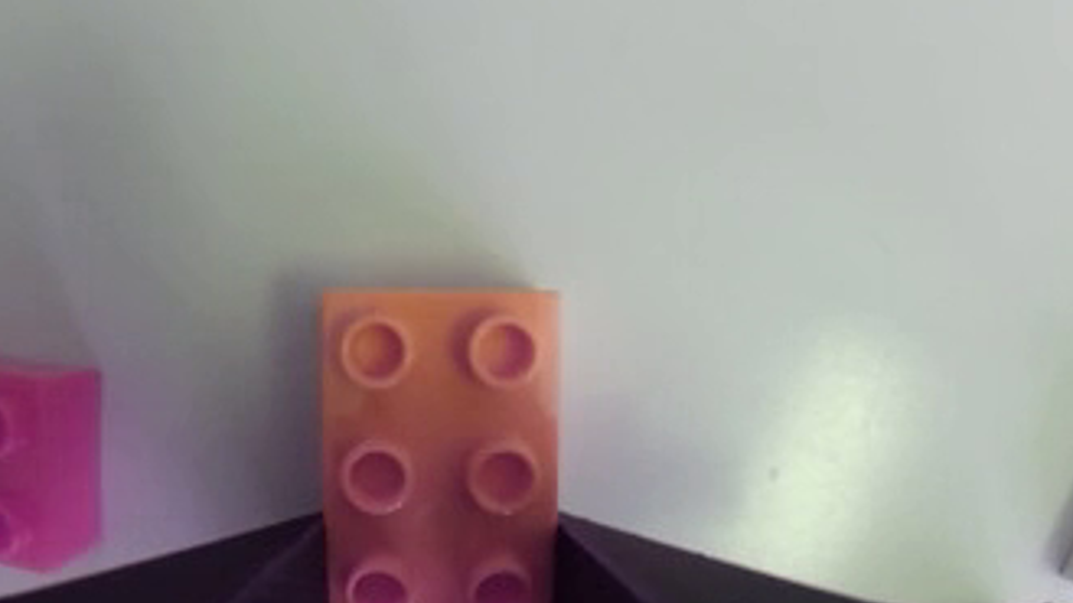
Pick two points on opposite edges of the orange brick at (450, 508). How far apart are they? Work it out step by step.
True span ≈ 3.3 cm
Opposite edges: (324, 508), (556, 508)
Apparent span = 556 - 324 = 232 px
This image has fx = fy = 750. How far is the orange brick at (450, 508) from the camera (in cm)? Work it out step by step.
Depth = focal length * true span / apparent span = 750 * 3.3 / 232 = 10.7 cm
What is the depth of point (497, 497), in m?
0.103
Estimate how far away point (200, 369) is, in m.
0.116
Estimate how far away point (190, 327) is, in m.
0.116
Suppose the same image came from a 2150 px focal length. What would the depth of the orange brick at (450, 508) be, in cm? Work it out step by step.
Depth = focal length * true span / apparent span = 2150 * 3.3 / 232 = 30.6 cm
